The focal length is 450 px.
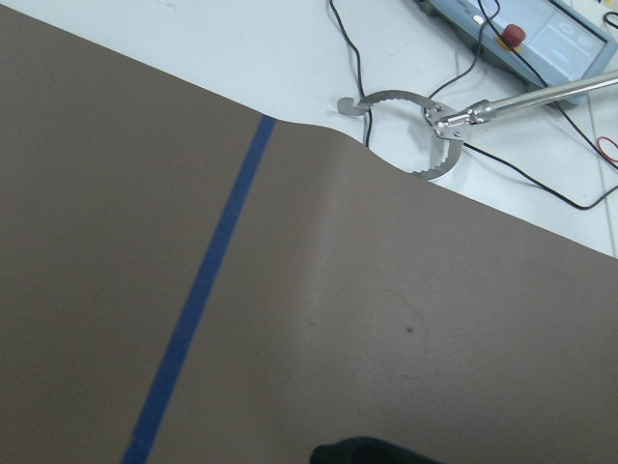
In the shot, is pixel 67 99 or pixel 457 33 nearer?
pixel 67 99

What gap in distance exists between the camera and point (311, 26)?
54.1 cm

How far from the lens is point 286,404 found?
0.224m

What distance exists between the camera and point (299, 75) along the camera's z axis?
1.631ft

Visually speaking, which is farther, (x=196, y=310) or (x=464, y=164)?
(x=464, y=164)

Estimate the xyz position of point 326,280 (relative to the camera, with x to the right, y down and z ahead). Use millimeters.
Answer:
(10, 27, 264)

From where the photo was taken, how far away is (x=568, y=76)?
606mm

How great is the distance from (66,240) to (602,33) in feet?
2.618

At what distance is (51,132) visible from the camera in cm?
25.8

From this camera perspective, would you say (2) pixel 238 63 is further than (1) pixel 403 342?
Yes

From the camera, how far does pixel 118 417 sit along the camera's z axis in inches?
7.91

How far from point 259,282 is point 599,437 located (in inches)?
8.79

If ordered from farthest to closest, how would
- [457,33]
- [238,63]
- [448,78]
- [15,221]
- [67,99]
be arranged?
[457,33] > [448,78] > [238,63] > [67,99] > [15,221]

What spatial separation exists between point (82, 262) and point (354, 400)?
157 millimetres

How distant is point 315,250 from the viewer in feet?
0.890

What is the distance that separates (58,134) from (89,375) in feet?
0.459

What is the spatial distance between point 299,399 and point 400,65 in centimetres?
45.6

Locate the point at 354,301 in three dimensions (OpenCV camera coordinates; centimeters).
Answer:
(2.7, 3.9, 26.3)

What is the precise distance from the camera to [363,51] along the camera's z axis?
0.549m

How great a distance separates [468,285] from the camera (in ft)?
0.960

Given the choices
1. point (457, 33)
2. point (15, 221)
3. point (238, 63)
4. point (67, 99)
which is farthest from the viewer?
point (457, 33)

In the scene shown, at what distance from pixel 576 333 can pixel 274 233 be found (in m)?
0.213

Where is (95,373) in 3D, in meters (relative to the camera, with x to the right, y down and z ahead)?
(-0.099, 0.064, 0.206)
